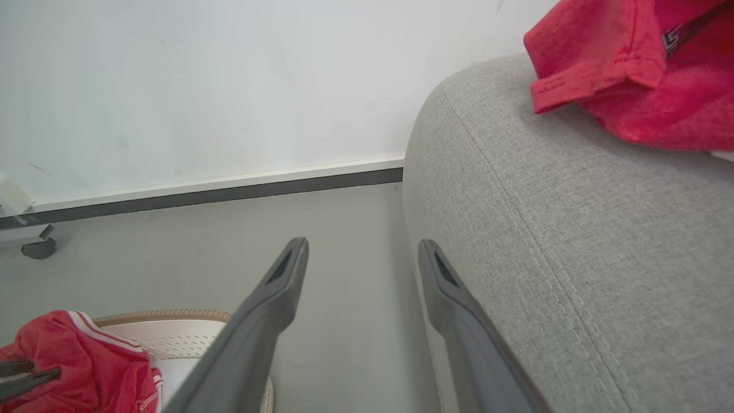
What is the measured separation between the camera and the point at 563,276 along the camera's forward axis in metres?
0.135

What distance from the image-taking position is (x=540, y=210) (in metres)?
0.159

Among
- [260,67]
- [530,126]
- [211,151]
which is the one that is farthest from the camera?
[211,151]

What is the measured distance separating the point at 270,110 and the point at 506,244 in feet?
1.823

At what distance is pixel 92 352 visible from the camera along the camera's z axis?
1.092 ft

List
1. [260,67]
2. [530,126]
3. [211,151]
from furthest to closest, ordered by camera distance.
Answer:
1. [211,151]
2. [260,67]
3. [530,126]

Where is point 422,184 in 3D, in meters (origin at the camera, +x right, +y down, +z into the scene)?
(0.059, -0.046, 0.289)

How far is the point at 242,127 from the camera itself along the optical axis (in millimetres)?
597

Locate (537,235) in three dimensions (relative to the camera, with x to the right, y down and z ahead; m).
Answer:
(0.096, 0.004, 0.153)

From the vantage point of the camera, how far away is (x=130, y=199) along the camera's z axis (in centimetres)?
71.0

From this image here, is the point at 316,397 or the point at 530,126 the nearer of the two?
the point at 530,126

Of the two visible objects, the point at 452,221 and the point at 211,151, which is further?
the point at 211,151

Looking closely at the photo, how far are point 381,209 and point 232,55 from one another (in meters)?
0.417

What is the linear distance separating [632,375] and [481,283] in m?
0.081

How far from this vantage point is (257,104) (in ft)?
1.846

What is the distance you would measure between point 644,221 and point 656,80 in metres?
0.072

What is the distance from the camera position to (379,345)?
44.5 centimetres

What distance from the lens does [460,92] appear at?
0.910ft

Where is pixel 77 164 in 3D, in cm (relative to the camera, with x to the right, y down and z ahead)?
(-68.7, -15.3, 63.6)

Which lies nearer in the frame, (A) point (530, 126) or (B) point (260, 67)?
(A) point (530, 126)

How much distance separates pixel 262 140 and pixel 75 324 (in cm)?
44.9

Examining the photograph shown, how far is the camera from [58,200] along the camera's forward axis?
0.700 meters

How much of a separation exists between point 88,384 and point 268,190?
1.625 feet
